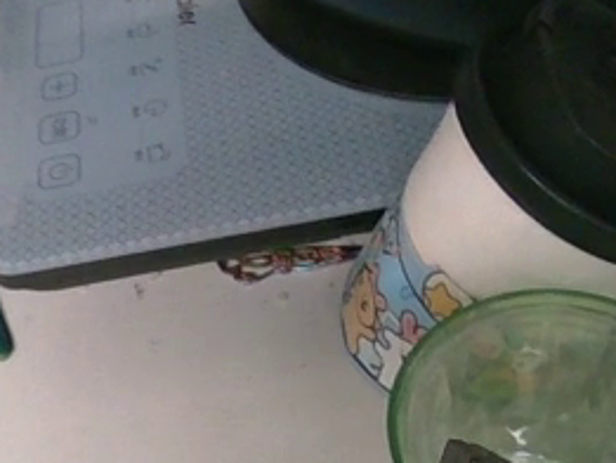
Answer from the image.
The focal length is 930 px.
What's the distance from my viewpoint to point (x=331, y=55) in centimetres? Answer: 38.7 cm.
What's the camera depth reading for point (x=74, y=55) in centimetres? Answer: 41.7 cm.
Measure how far point (x=263, y=81) and point (x=536, y=88) are from each other. Answer in centimetres. Answer: 16.7 cm.
Point (x=536, y=88) is it farther from camera than point (x=100, y=279)? Answer: No.
